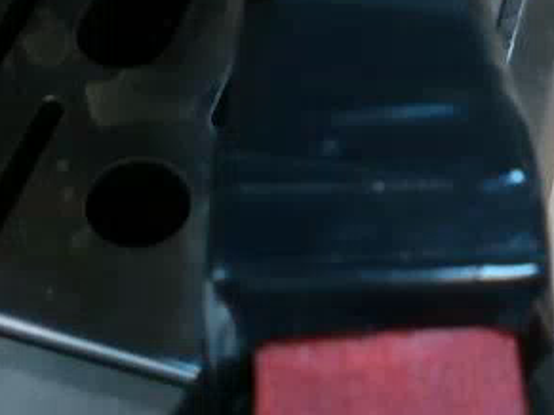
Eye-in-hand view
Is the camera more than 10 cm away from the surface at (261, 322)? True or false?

False.

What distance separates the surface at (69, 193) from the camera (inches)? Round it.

Approximately 8 in.

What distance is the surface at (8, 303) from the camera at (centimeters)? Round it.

The camera is 20 cm from the surface at (8, 303).

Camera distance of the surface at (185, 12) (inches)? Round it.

Looks like 9 in.

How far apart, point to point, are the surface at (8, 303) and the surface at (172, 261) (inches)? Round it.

1 in

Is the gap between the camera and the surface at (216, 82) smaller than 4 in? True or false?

False.

